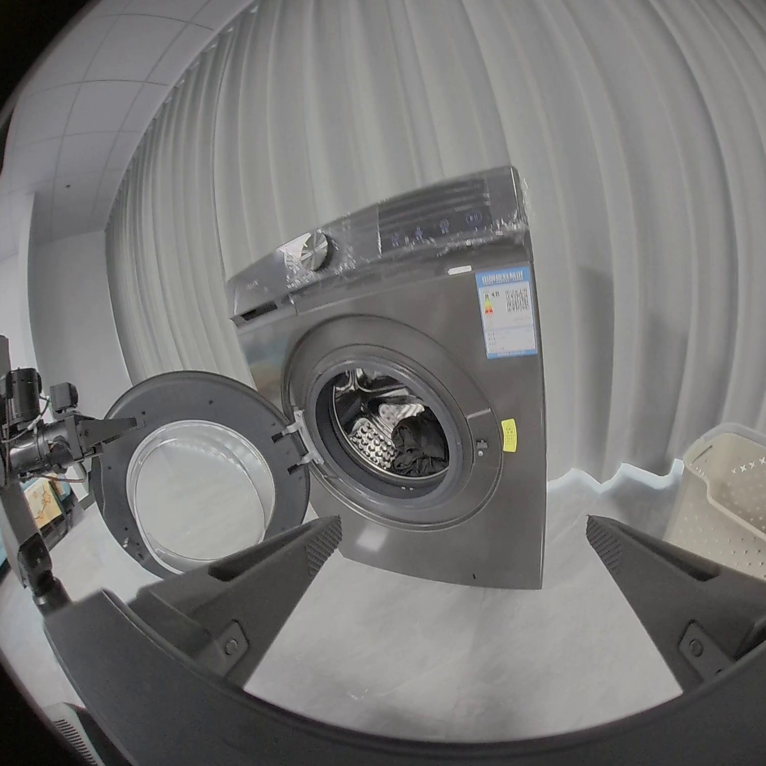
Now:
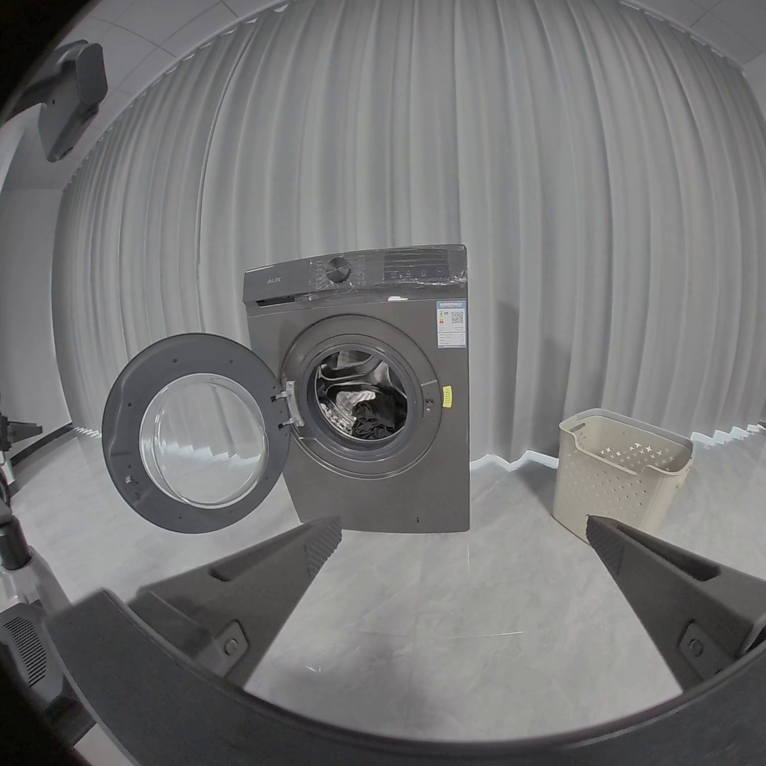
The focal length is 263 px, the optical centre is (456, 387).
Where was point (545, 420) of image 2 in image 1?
[650, 424]
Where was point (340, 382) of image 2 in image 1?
[381, 393]
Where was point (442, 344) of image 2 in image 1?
[493, 350]
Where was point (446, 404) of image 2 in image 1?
[508, 447]
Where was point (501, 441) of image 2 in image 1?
[591, 455]
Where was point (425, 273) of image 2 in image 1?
[448, 227]
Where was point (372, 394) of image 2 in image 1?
[418, 409]
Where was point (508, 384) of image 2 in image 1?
[600, 382]
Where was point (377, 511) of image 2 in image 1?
[424, 560]
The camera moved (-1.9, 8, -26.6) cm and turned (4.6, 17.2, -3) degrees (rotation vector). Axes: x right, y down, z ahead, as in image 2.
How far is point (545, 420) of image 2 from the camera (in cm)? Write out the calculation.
Match in image 1: (650, 424)
Lens distortion: too large to triangulate
Depth by eye: about 115.1 cm
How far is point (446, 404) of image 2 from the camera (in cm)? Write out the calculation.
Match in image 1: (508, 447)
Lens distortion: small
With the camera's turn undone = (508, 447) rotated by (-4.6, -17.2, 3) degrees = (425, 470)
Disparity in y = 470 - 404 = 66 px
Pixels from centre = 470 - 387 = 83 px
Depth = (focal length * move down - pixels from centre * move ahead) / disparity = (263 * 8 - 83 * (-26.6)) / 66 = (2104 - (-2207.8)) / 66 = 4311.8 / 66 = 65.3 cm
